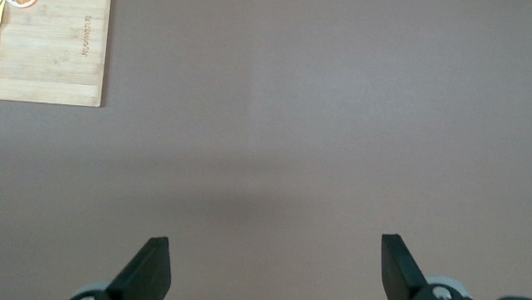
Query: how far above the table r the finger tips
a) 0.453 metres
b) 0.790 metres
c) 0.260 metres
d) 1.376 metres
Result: a
